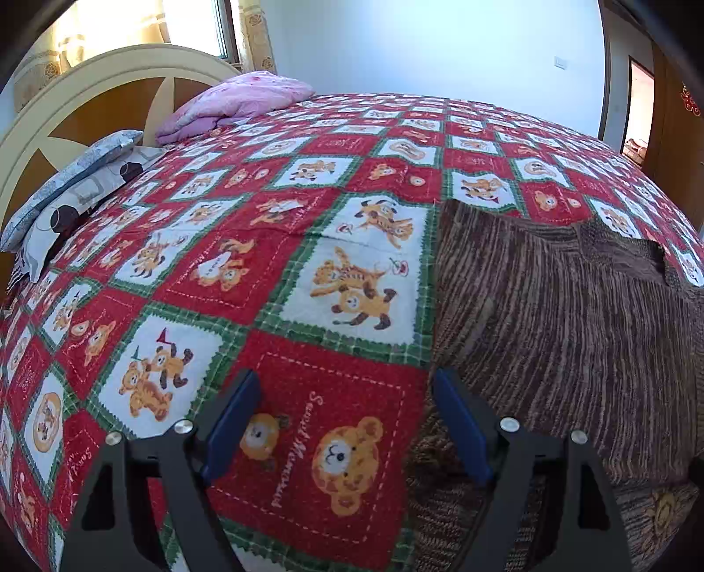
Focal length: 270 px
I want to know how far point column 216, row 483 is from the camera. It's about 3 in away.
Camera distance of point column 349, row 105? Depth: 26 in.
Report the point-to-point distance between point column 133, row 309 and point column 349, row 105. Close to 32 in.
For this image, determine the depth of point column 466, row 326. I'd estimate 5 in.
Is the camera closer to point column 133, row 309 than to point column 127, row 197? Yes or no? Yes.
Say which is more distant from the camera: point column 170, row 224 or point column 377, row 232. It would be point column 170, row 224.
